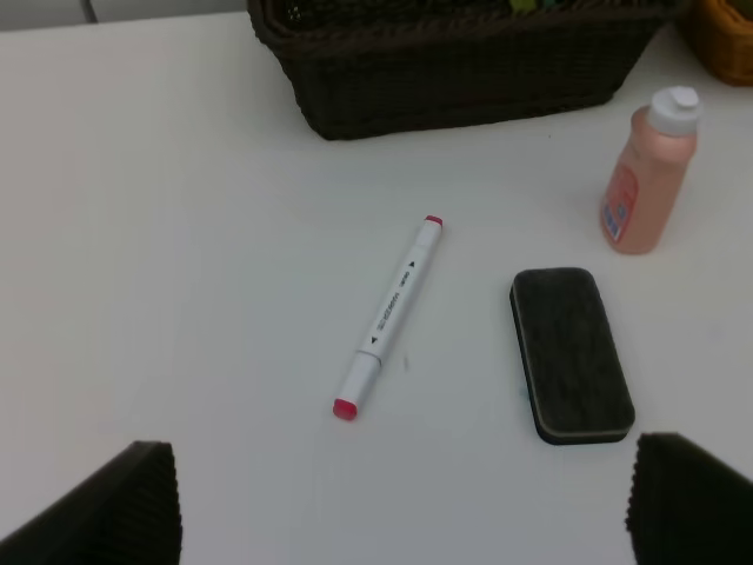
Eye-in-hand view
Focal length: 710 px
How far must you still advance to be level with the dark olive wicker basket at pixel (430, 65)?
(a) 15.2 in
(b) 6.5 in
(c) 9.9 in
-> (a) 15.2 in
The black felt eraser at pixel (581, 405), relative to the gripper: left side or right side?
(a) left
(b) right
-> (b) right
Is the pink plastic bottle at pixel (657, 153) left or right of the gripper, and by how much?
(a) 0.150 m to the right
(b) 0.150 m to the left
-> (a) 0.150 m to the right
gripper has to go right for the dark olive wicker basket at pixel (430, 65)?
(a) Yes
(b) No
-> (a) Yes
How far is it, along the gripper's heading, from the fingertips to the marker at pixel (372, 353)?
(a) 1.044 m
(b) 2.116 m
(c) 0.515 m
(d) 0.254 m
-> (d) 0.254 m
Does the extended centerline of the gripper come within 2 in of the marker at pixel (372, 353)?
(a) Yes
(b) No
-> (b) No
